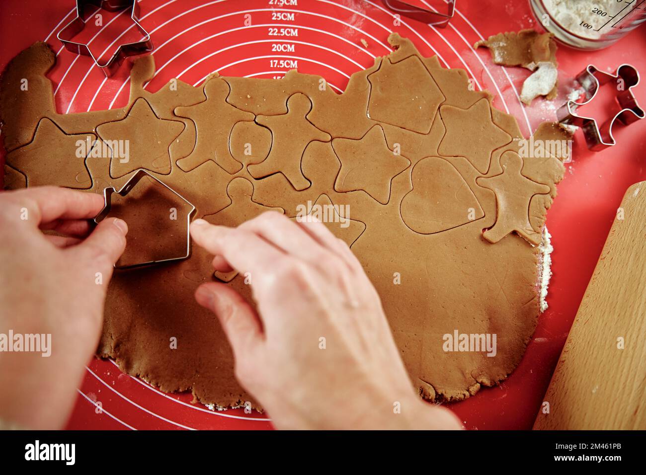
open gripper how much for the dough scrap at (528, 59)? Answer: 2.4 in
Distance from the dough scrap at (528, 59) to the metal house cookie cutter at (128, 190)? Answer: 13.3 in
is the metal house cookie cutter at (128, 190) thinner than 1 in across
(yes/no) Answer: no
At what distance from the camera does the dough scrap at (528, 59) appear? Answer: 17.1 in
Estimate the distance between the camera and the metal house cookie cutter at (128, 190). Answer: 15.1 in
